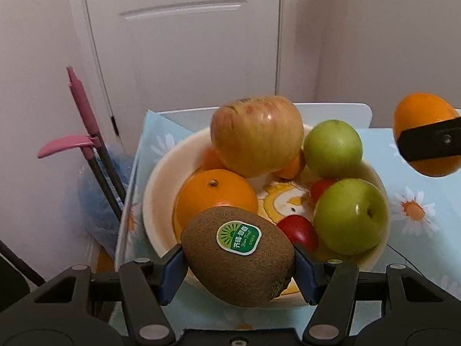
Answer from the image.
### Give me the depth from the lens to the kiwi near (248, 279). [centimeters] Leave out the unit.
12.0

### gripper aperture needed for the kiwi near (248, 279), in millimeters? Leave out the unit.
54

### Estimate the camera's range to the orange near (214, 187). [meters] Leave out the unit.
0.199

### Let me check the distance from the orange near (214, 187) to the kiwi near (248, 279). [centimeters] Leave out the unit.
9.1

